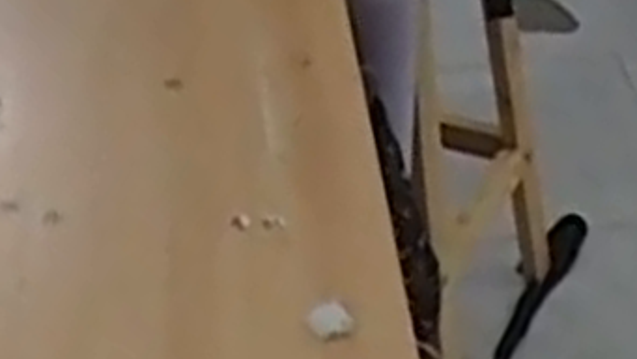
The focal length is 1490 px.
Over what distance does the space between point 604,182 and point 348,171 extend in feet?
4.175

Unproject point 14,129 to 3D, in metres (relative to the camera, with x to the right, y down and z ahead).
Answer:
(-0.145, -0.024, 0.730)

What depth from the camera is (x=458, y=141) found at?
1.640 metres

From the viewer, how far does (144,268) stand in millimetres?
649

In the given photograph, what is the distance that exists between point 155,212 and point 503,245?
3.615 ft

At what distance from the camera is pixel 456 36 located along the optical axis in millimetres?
1808

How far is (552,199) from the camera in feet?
6.175

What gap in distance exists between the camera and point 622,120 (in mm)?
2019

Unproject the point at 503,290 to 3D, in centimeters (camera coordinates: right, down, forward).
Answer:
(21.7, 13.0, 173.9)

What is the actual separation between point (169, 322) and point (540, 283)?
121.0cm

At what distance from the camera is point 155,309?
2.063 ft

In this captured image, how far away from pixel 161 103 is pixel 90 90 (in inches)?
1.51

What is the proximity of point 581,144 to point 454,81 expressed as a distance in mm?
217

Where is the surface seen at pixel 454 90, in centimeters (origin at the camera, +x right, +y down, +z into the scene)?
(17.1, -11.1, 186.0)

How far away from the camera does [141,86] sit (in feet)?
2.471

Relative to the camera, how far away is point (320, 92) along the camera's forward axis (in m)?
0.748

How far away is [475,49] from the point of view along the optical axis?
180.9 cm
